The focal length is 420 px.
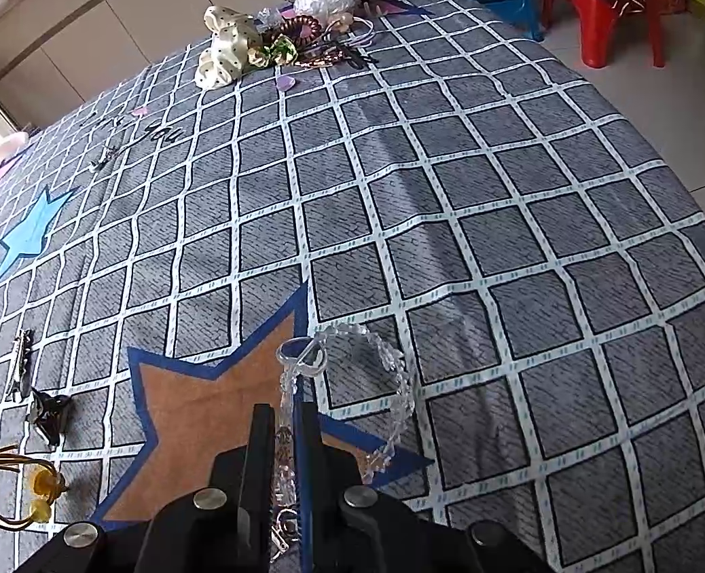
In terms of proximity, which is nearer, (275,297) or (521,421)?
(521,421)

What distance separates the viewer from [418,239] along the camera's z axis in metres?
0.200

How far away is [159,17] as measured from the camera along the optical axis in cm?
104.0

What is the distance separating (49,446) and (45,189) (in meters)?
0.322

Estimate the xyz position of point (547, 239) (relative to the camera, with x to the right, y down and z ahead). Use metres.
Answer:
(0.095, -0.024, 0.187)

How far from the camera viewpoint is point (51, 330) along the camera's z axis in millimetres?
232

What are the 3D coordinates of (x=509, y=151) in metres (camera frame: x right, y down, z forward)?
(0.094, -0.079, 0.225)

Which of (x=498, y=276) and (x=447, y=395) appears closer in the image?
(x=447, y=395)

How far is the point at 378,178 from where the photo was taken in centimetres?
23.1

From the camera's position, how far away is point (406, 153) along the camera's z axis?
23.7cm

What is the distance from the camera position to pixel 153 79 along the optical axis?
43.2 cm

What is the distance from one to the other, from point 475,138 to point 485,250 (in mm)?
87

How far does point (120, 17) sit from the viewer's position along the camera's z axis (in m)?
0.989

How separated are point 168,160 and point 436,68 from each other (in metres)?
0.227

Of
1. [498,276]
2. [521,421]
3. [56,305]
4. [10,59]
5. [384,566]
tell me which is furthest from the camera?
[10,59]

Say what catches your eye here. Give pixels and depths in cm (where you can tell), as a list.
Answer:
- yellow corded hair tie (37, 487)
- orange star (209, 399): 17.9 cm

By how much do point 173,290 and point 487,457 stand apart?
0.606 feet

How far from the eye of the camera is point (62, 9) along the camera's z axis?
87.8 cm
